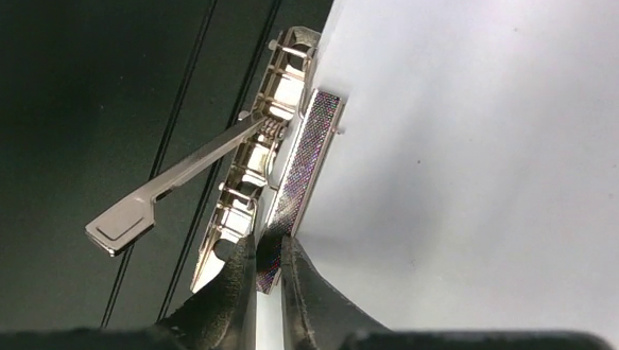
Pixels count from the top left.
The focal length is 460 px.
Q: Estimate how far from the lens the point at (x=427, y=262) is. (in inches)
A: Its depth is about 5.8 in.
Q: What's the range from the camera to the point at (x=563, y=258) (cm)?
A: It's 14.3 cm away.
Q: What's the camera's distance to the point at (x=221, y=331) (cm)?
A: About 7.4 cm from the camera.
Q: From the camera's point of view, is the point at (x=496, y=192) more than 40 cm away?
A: no
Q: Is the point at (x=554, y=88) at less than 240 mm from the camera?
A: yes
